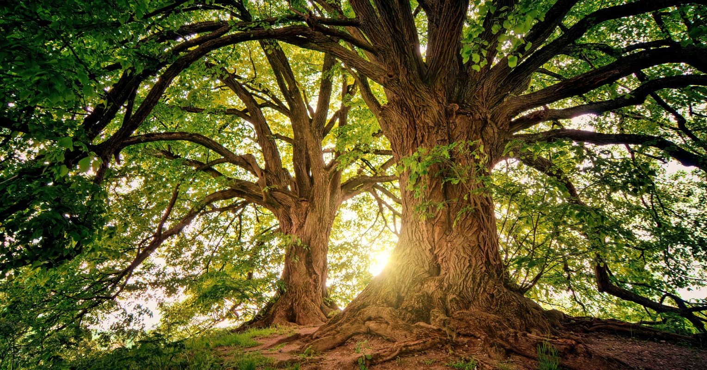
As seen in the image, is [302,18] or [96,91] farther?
[302,18]

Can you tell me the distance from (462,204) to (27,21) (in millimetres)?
4585

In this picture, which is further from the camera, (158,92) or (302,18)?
(302,18)

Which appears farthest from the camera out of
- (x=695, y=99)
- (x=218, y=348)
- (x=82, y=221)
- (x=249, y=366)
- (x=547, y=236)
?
(x=695, y=99)

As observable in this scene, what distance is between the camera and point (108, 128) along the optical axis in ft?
23.9

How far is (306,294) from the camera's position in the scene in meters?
6.71

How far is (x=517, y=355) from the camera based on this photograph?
8.41ft

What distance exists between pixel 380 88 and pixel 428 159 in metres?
7.15

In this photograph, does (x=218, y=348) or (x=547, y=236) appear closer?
(x=547, y=236)

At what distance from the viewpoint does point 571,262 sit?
132 inches

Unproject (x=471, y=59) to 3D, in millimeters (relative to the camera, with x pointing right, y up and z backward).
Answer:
(2135, 2261, -4855)

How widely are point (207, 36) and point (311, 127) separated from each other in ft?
14.8

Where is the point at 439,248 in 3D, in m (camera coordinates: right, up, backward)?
(1.19, -0.88, -3.71)

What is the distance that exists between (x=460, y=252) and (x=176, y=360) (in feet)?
11.9

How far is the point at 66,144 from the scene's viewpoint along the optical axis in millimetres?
1766

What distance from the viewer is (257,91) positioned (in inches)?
353

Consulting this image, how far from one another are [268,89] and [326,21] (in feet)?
17.0

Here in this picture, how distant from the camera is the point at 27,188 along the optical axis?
6.95ft

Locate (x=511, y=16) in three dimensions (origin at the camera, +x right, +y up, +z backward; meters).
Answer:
(1.32, 1.40, -2.24)

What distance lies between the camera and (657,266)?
4.04 metres

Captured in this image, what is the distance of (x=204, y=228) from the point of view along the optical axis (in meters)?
8.39

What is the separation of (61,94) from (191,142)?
23.2 feet

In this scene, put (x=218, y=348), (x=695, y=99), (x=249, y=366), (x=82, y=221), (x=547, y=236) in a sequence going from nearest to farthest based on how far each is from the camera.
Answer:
(x=82, y=221), (x=249, y=366), (x=547, y=236), (x=218, y=348), (x=695, y=99)
